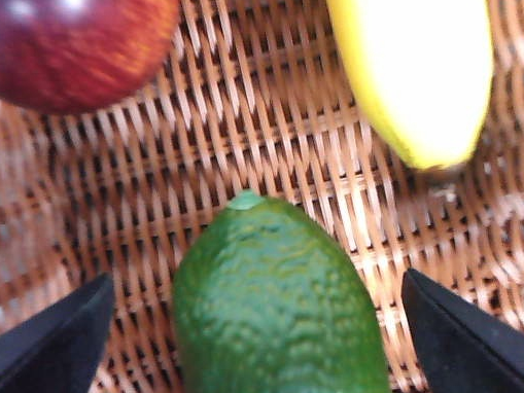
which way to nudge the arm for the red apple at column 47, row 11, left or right The answer is left.
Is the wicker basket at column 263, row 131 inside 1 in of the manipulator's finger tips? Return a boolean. false
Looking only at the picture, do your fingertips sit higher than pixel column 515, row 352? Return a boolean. True.
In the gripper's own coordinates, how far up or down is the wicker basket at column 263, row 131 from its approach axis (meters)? It's 0.028 m up.
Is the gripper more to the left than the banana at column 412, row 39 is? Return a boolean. true
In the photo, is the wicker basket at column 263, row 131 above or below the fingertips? The wicker basket at column 263, row 131 appears above the fingertips in the photo.
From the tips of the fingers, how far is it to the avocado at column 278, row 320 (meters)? Around 0.021 m, I'd say.
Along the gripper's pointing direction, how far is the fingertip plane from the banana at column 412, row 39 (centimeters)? That'd be 1.7 cm.
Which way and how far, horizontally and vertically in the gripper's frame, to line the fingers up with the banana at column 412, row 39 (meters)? Move 0.037 m right and 0.061 m up.
